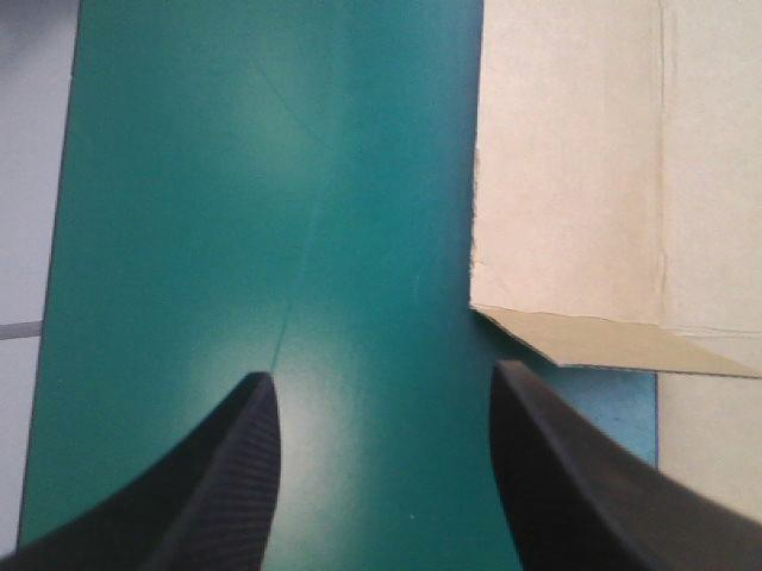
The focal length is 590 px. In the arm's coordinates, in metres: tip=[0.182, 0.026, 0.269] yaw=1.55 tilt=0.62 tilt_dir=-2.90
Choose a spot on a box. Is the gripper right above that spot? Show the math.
Box: pixel (570, 179)
Spot straight below the gripper: (453, 400)
Offset right in the picture ≈ 0.073 m
Offset up in the picture ≈ 0.119 m
Picture right, in the arm's axes = (cos(yaw), sin(yaw)) = (cos(1.55), sin(1.55)) = (0.021, 1.000)
Picture up, in the arm's axes = (-sin(yaw), cos(yaw)) = (-1.000, 0.021)
Move = offset right × picture right + offset up × picture up = 0.073 × (0.021, 1.000) + 0.119 × (-1.000, 0.021) = (-0.117, 0.075) m
New position = tip + move = (0.182, 0.026) + (-0.117, 0.075) = (0.065, 0.101) m
Length of the move = √((-0.117)² + 0.075²) = 0.139 m
Lined up (within 0.02 m)? 0.139 ≥ 0.02, so no
